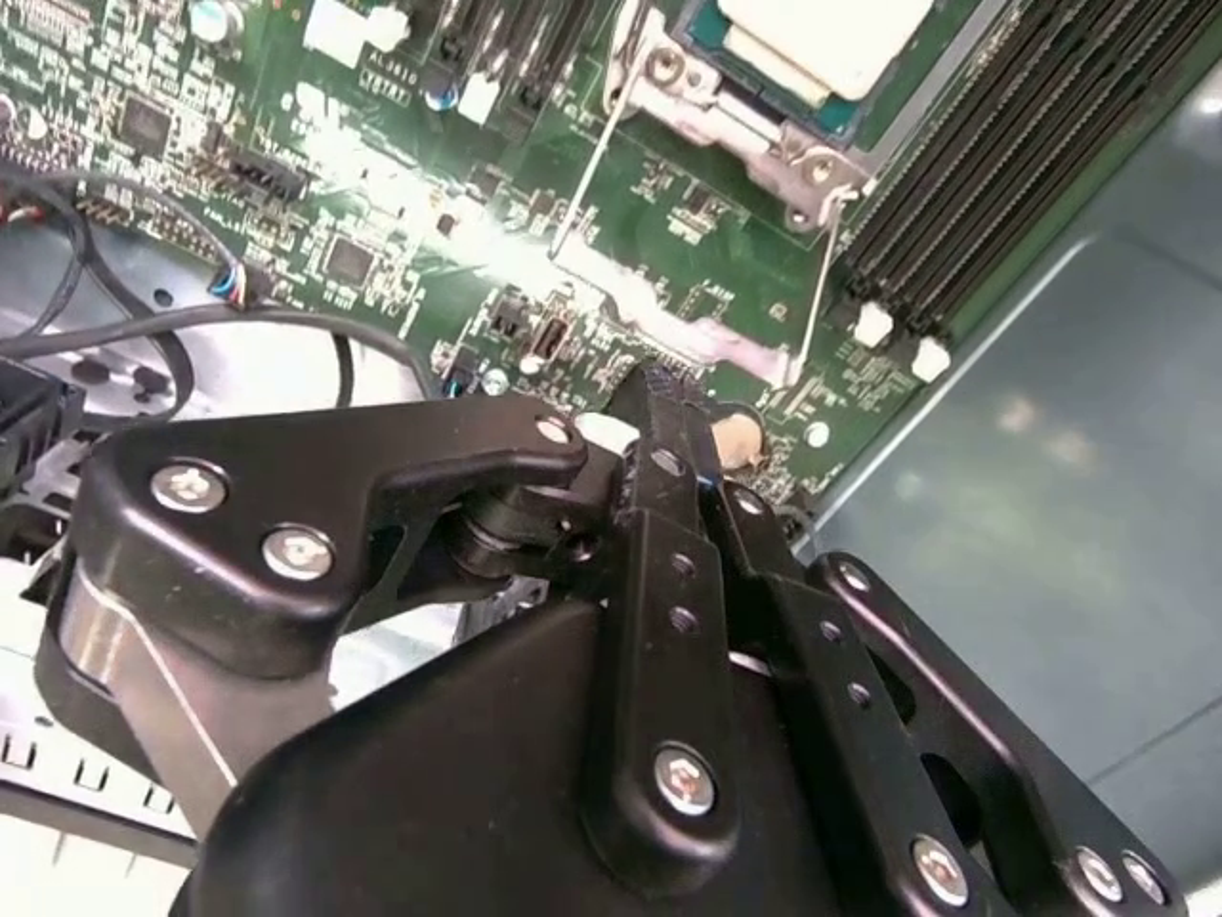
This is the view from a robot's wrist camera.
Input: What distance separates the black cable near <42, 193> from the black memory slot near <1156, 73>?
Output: ~10.8 inches
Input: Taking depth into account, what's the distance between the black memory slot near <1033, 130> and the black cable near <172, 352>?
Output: ~9.3 inches
